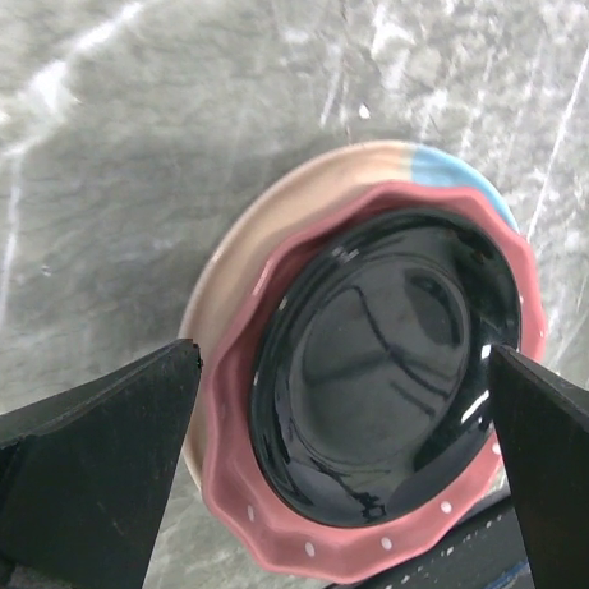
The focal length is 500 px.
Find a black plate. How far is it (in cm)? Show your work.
Pixel: (371, 396)
Opposite edges: (331, 525), (432, 210)
Span in the image = √((432 - 331)² + (525 - 210)²) = 331 px
Physical span ≈ 14.4 cm
Distance from the camera = focal length × physical span / span in the image = 500 × 14.4 / 331 = 21.8 cm
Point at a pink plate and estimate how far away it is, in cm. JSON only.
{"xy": [289, 543], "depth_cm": 22.7}
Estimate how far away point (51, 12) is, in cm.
15.5
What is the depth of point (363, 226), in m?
0.19
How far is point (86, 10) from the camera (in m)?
0.16
